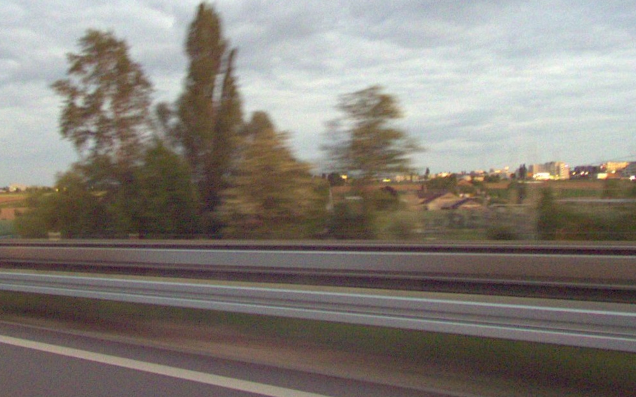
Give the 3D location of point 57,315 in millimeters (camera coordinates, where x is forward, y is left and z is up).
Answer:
(10117, 4308, -1874)

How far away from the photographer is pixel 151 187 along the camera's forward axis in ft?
232

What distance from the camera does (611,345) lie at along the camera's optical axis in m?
5.43

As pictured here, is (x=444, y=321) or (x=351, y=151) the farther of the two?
(x=351, y=151)

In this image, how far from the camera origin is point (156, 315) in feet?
32.0

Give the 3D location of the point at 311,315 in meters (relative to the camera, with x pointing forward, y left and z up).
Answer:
(6.93, 0.08, -1.22)

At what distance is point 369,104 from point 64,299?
61.6m

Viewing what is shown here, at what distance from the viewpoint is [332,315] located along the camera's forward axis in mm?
6749

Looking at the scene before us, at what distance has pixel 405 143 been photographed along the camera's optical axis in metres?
65.6

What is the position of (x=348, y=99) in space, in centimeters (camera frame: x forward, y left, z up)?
(6964, -308, 1012)

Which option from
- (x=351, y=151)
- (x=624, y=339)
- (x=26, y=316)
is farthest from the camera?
(x=351, y=151)

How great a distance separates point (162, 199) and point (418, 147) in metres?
27.0

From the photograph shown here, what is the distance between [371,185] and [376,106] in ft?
33.0

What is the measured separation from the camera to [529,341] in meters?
6.36

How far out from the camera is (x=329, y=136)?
69684 mm

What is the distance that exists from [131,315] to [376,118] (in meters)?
56.6

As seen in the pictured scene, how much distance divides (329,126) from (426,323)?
2572 inches

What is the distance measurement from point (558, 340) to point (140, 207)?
220ft

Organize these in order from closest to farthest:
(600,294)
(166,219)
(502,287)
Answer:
(600,294)
(502,287)
(166,219)

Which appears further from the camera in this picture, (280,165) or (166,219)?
(166,219)

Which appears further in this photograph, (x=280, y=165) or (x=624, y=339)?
(x=280, y=165)

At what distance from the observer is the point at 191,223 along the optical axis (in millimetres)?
71824

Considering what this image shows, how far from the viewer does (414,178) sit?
65530 millimetres
